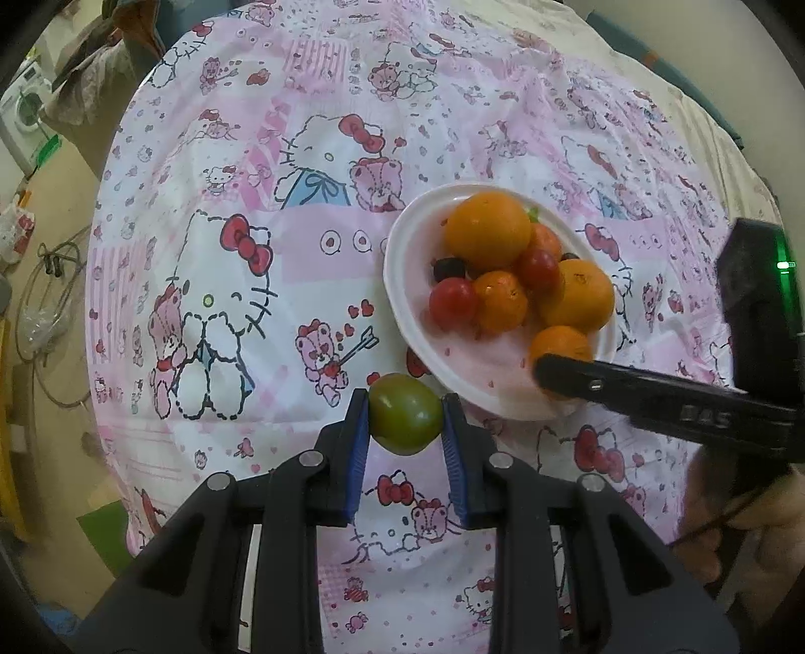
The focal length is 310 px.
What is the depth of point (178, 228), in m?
0.17
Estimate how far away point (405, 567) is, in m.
0.14
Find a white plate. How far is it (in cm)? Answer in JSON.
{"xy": [398, 282], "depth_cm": 19.5}
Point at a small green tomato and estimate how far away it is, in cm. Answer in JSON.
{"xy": [405, 420], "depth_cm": 10.6}
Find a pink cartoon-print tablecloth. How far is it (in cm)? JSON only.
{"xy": [227, 252], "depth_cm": 16.9}
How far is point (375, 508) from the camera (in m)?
0.16
